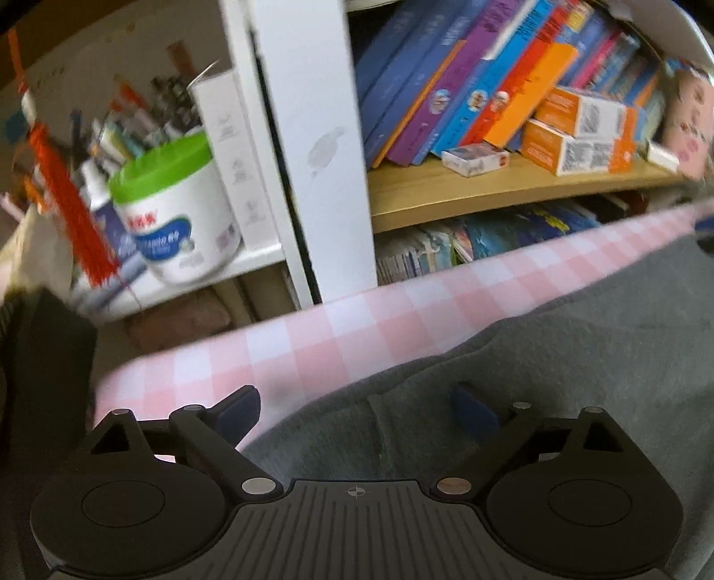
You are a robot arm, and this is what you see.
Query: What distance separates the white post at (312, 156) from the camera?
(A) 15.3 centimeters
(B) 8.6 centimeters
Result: A
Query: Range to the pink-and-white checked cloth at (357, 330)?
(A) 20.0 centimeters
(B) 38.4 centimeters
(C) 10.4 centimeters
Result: A
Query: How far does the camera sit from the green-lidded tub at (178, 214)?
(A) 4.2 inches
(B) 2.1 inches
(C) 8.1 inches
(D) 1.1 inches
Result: C
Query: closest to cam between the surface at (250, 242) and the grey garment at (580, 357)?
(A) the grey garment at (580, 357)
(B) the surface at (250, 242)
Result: A
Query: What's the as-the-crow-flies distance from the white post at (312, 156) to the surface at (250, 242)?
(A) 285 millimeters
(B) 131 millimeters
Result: B
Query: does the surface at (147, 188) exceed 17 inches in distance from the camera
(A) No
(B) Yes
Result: A
